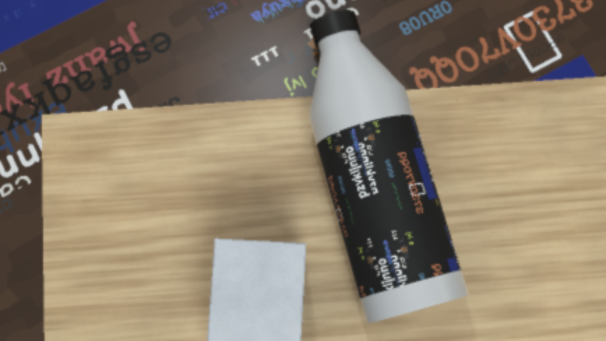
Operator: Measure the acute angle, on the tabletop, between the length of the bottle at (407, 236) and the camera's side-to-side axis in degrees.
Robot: 75°
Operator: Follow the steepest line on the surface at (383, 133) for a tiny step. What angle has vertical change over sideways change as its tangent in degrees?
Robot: 12°
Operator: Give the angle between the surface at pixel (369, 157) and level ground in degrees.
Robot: 11°
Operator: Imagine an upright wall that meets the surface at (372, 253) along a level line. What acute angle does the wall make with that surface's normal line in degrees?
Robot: 39°
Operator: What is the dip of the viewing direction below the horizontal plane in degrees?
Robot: 81°
